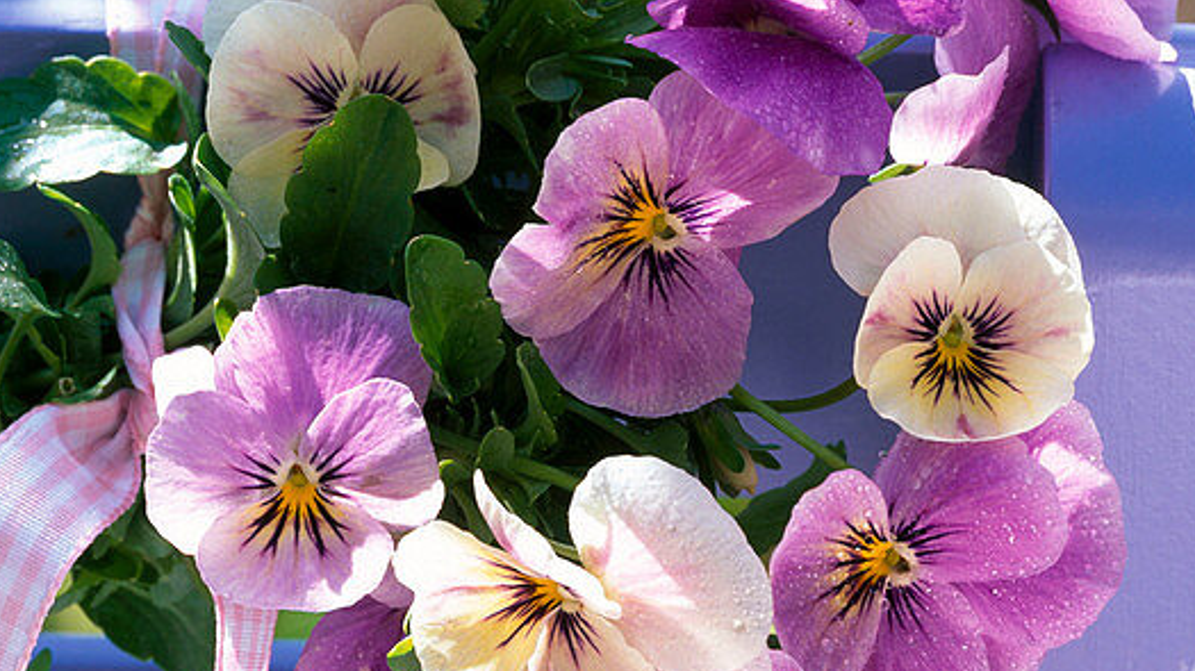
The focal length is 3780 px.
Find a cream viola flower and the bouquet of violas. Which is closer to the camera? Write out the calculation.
Cream viola flower: at (602, 612), depth ≈ 34.8 cm
Bouquet of violas: at (501, 419), depth ≈ 38.4 cm
Compare the depths: 34.8 < 38.4
Closer to the camera: cream viola flower
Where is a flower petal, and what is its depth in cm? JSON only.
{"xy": [943, 219], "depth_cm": 37.0}
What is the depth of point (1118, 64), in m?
0.402
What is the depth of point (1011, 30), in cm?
39.6
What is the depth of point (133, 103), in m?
0.396
